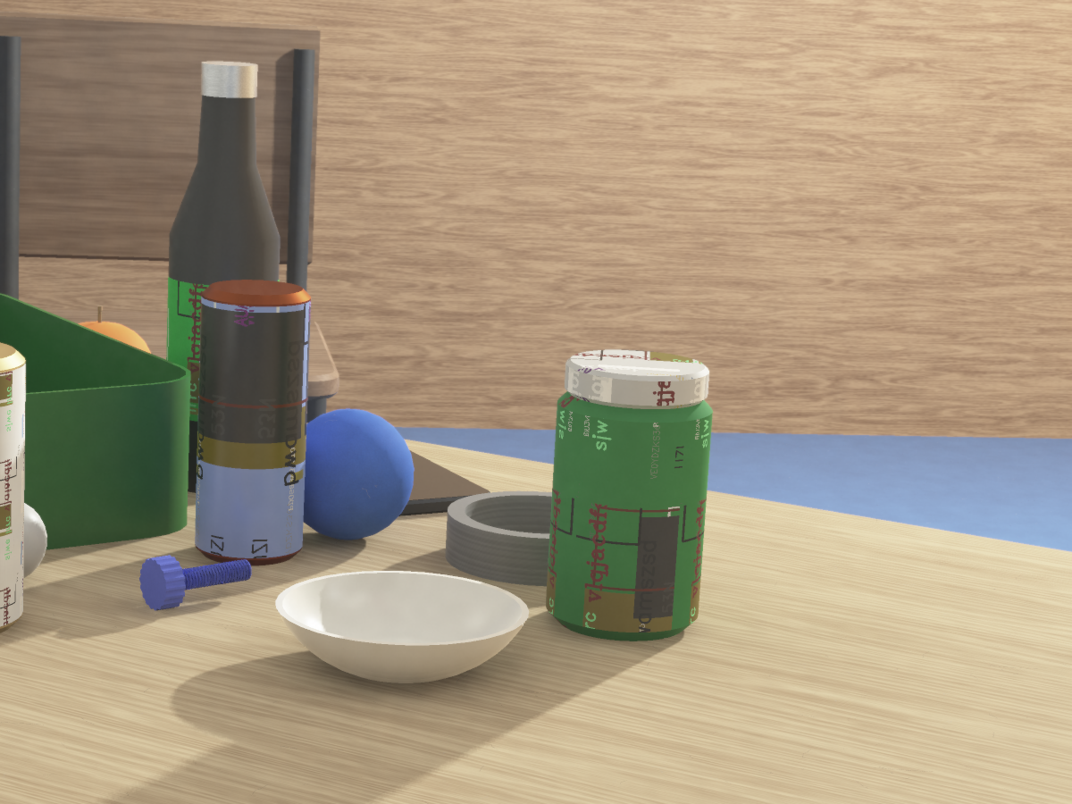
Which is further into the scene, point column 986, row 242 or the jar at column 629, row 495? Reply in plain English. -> It would be point column 986, row 242.
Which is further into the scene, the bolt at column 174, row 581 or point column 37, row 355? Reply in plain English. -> It would be point column 37, row 355.
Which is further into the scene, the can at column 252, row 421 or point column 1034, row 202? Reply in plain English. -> It would be point column 1034, row 202.
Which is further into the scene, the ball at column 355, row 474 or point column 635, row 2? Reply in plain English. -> It would be point column 635, row 2.
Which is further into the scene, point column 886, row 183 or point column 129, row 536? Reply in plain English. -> It would be point column 886, row 183.
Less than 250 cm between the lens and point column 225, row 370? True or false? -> True
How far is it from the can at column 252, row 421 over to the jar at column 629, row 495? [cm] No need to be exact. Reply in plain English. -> They're about 20 cm apart.
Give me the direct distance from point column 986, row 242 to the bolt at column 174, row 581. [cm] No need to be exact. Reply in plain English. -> They're about 390 cm apart.
